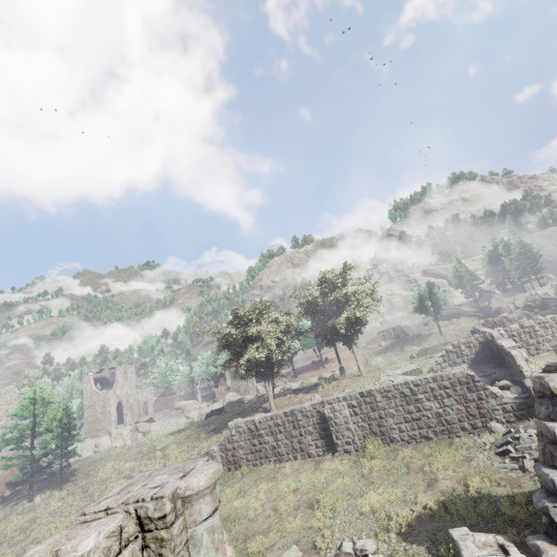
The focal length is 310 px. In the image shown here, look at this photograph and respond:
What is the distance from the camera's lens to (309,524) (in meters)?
12.9

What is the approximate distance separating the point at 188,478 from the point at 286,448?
16807 mm

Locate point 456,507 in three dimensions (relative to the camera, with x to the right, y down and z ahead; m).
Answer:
(6.12, 7.85, 10.61)

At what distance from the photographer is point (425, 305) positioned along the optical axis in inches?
2029

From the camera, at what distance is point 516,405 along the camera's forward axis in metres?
14.2

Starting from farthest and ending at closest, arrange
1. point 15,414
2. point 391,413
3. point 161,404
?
point 161,404 → point 15,414 → point 391,413

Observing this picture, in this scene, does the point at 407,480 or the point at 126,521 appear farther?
the point at 407,480

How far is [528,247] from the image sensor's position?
1954 inches

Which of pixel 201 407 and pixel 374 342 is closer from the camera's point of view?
pixel 201 407

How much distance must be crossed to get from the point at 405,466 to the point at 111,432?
163 ft

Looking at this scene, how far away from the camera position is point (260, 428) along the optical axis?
66.1 ft

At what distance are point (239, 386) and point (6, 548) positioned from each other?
3324 centimetres

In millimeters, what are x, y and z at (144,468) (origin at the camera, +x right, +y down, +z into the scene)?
(-11449, 16421, 27592)

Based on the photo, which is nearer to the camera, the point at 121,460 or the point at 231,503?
the point at 231,503

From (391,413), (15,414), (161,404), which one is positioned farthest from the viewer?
(161,404)

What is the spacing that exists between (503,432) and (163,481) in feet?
52.6

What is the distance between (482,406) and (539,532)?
6345 millimetres

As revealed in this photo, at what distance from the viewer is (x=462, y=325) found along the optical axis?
51.7 meters

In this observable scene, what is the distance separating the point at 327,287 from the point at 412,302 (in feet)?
91.6

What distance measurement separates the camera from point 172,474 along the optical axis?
4.77 metres

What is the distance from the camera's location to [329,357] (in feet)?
225

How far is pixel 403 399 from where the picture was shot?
649 inches

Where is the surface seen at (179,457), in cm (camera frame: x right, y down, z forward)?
(-798, 1465, 2595)
